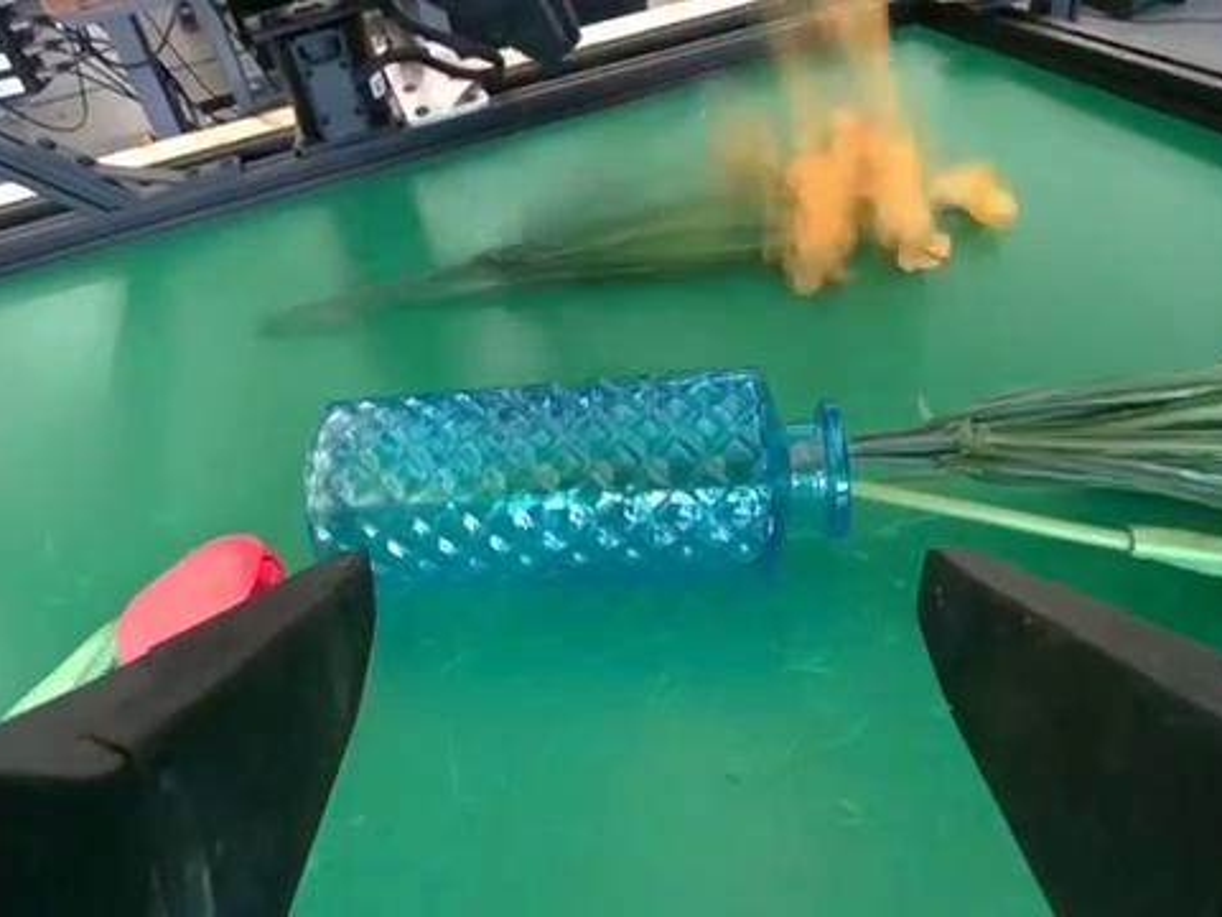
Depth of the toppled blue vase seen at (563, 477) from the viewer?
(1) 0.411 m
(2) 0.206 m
(2) 0.206 m
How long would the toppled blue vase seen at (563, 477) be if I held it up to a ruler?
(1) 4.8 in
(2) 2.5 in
(1) 4.8 in
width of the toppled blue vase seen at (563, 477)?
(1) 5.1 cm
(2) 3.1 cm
(1) 5.1 cm
